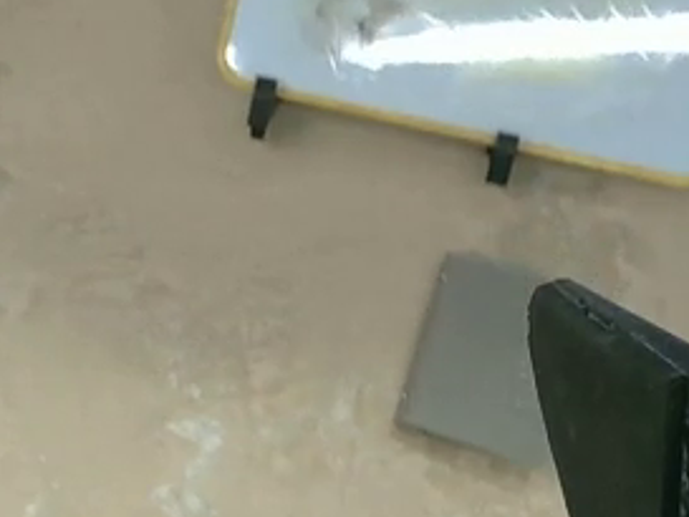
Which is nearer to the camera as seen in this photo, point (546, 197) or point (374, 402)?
point (374, 402)

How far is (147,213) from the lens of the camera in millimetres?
602

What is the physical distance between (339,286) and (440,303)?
5.9cm

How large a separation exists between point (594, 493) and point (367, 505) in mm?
420

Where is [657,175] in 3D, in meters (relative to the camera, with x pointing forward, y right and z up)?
(0.594, 0.181, 0.049)

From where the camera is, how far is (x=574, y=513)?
0.14m

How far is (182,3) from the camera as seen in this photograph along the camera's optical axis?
666mm

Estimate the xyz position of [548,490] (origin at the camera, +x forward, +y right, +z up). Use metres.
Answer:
(0.542, 0.106, -0.121)

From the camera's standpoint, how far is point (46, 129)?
0.62 m

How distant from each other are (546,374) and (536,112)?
0.46m

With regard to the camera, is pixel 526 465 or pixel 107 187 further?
pixel 107 187

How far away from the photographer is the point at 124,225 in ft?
1.96

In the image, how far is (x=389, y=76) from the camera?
592mm

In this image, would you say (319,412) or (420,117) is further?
(420,117)

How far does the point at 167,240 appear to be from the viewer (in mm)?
595

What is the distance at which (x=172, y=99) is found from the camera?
2.081 ft

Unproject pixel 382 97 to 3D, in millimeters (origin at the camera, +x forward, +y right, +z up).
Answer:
(594, 22, 97)

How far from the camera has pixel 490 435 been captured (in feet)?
1.81

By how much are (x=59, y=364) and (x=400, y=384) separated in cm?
19.4

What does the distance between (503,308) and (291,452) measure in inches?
5.71

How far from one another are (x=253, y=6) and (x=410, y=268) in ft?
0.60
